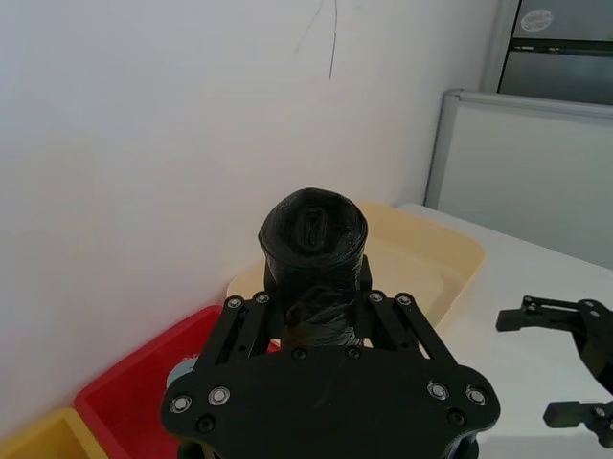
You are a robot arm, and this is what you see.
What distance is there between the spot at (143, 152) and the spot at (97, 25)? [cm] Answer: ~10.7cm.
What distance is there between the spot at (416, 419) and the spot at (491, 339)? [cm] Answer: ~49.1cm.
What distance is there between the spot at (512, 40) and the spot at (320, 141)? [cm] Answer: ~78.7cm.
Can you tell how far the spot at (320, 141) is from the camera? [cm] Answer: ~55.6cm.
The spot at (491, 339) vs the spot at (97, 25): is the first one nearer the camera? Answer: No.
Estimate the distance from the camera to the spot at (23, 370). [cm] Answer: ~33.7cm.
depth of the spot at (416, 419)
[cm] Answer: ~9.1cm.
